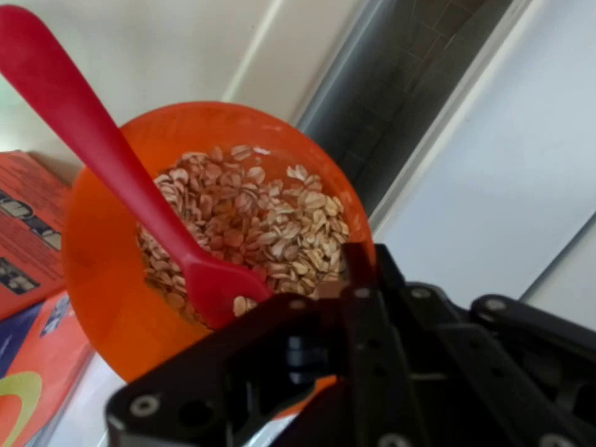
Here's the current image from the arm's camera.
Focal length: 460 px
Prompt: Range to the red spoon near x=89, y=133? Roughly is fine. Reply in plain English.
Response: About 12 cm from the camera.

Prompt: Is pixel x=308, y=151 located more distant from the camera compared to pixel x=503, y=377?
Response: Yes

Prompt: Depth of pixel x=193, y=127 from the viewer? Roughly is fine. Reply in plain English.
Response: 17 cm from the camera.

Prompt: What is the true 3D distance from the red spoon near x=89, y=133 to pixel x=308, y=151? Roughly is fine. Reply in plain English.
Response: It's about 7 cm.

